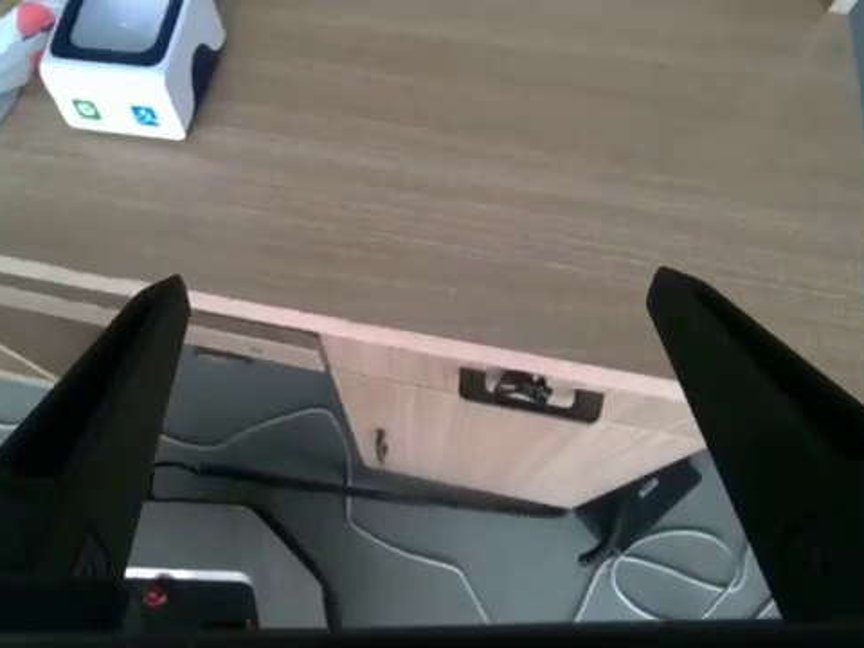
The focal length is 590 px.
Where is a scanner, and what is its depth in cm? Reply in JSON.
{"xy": [134, 67], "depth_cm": 39.3}
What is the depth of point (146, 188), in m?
0.424
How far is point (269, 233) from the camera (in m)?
0.405
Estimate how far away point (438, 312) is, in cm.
37.5
